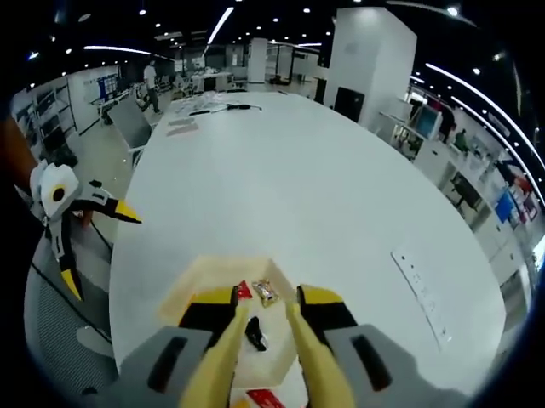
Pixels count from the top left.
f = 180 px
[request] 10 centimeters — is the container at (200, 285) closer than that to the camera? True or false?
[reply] False
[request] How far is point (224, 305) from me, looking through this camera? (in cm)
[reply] ~7.6 centimeters
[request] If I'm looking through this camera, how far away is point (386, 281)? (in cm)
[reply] ~27.5 centimeters
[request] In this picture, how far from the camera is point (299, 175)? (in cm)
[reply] ~48.0 centimeters
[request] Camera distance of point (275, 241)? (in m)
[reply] ~0.329 meters
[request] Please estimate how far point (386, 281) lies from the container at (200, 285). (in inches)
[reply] ~13.3 inches
